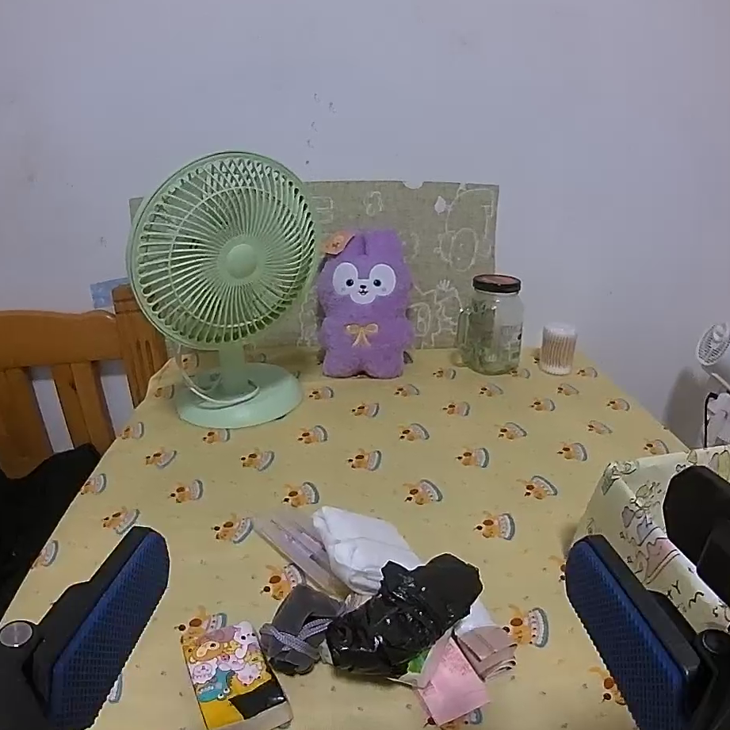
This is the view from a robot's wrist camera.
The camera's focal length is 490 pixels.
Q1. In the camera's frame, with x right, y down, z forward, what is the (x, y, z) position of the green desk fan in m?
A1. (-0.142, -0.143, 0.453)

Q2. Determine the 3D coordinates of the purple plush toy in the camera frame, defined as x right, y down, z forward, and express them in m.
A2. (-0.005, -0.150, 0.689)

